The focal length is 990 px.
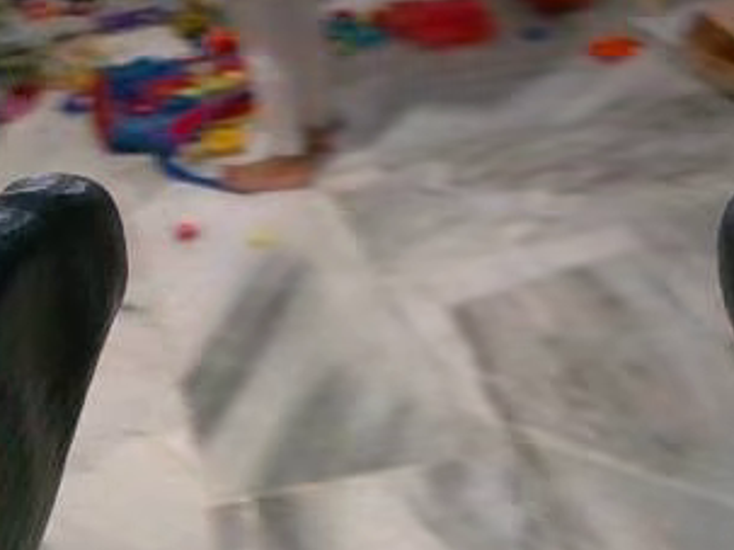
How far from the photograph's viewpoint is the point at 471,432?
114.0 centimetres

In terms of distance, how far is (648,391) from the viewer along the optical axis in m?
1.157

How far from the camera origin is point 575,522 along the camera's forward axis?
3.398ft

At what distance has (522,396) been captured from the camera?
117.4 centimetres

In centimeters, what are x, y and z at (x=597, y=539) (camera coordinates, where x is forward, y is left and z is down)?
(101.9, -23.0, 26.2)

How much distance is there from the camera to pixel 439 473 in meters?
1.100

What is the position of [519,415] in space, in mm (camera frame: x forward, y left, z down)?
(1152, -174, 158)

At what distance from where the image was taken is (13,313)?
0.076 meters

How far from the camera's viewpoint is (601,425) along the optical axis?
1127 millimetres

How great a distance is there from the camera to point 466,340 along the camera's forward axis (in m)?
1.255

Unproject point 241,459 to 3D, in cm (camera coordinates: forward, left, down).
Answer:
(114.3, 14.4, 20.6)

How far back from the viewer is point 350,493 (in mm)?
1093
